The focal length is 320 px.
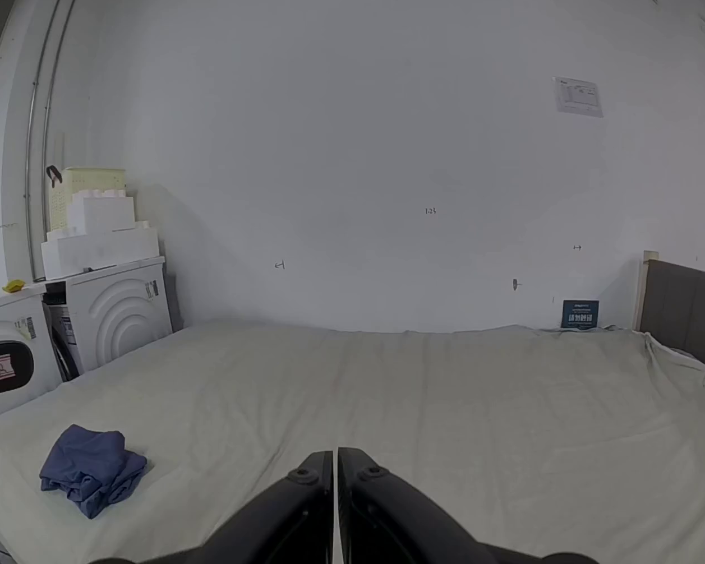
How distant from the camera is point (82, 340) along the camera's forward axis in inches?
35.44

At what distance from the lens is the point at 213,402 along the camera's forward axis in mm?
693

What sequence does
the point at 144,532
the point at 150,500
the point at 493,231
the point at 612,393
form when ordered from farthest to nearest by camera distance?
the point at 493,231 → the point at 612,393 → the point at 150,500 → the point at 144,532

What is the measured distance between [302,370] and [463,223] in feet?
2.659

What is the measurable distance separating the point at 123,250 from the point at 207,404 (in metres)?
0.958

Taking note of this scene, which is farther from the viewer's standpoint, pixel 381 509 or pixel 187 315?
pixel 187 315

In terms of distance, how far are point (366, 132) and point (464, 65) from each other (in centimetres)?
50.8

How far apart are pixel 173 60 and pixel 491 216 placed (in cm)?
183.6

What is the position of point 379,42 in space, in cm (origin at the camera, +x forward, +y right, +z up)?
(113.0, 12.6, 102.9)

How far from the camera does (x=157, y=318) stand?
4.384ft

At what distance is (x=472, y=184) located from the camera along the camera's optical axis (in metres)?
1.156

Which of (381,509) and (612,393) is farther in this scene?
(612,393)

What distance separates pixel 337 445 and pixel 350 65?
1386 mm

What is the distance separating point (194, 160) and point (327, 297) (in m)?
0.964

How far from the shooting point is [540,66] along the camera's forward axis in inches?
39.23

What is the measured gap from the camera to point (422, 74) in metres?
1.122

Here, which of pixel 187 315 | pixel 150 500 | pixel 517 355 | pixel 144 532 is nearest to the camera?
pixel 144 532

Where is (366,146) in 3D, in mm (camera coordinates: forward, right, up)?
(1223, 59, 550)

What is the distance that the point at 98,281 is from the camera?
1.004m

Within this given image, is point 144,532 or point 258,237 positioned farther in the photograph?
point 258,237

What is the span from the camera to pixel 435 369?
85.4cm

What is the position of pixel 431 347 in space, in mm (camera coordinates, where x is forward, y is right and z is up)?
(1025, 264, -214)

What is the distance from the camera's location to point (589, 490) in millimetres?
345
